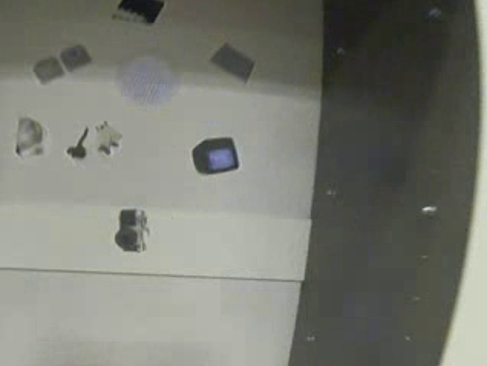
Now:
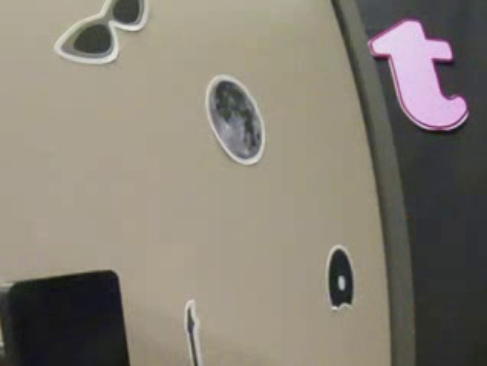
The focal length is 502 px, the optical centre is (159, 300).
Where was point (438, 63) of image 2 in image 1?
hidden
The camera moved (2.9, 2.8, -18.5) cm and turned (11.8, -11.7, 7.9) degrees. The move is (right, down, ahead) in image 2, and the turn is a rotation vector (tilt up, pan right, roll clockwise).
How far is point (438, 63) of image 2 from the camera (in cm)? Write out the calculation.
In image 1: hidden, so can't triangulate
Depth: about 82.2 cm
